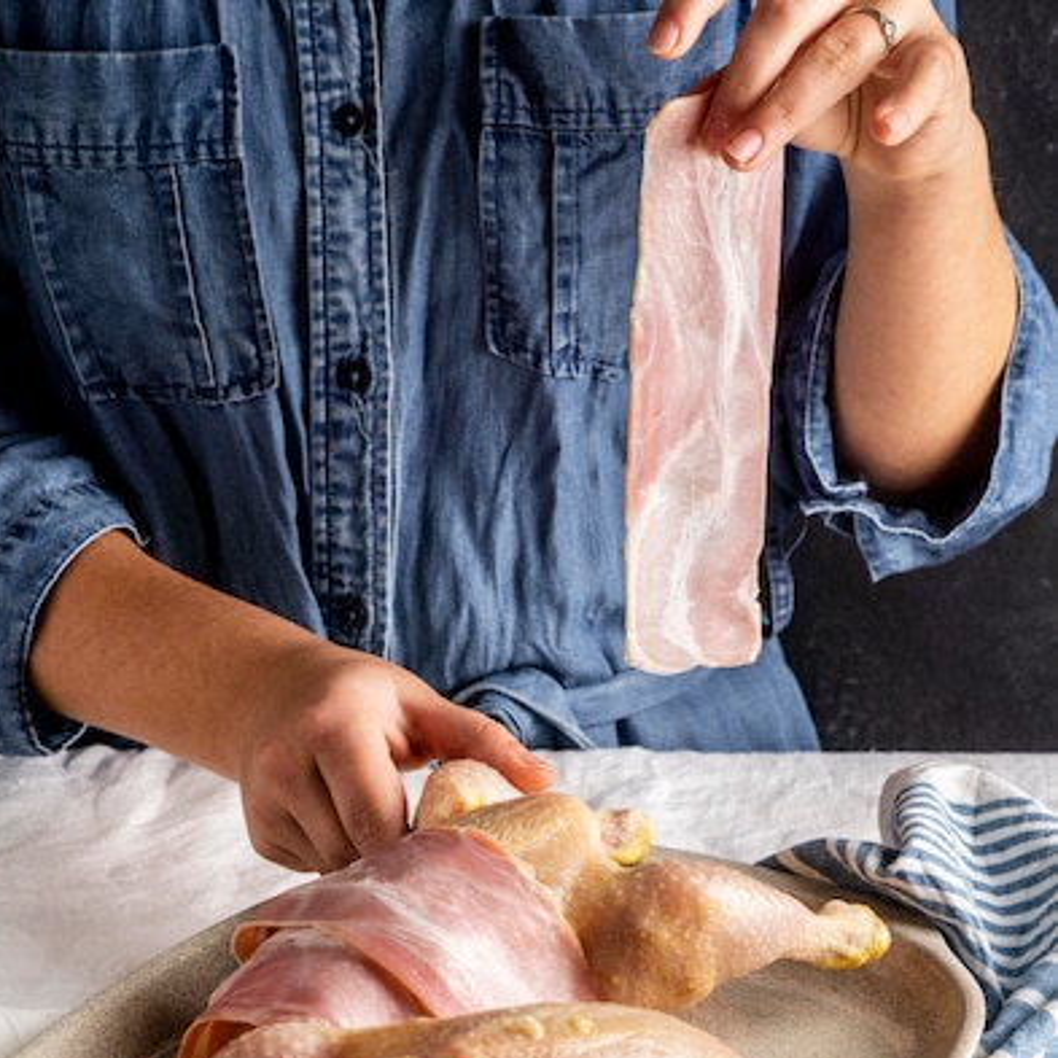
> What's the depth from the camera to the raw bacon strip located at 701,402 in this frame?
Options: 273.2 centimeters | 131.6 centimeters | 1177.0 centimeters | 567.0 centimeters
131.6 centimeters
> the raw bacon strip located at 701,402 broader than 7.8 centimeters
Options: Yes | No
No
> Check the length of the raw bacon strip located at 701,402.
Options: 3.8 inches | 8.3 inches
8.3 inches
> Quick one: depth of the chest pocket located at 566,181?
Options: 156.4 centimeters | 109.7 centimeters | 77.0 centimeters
156.4 centimeters
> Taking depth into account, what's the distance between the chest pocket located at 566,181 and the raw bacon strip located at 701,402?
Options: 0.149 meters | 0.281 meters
0.281 meters
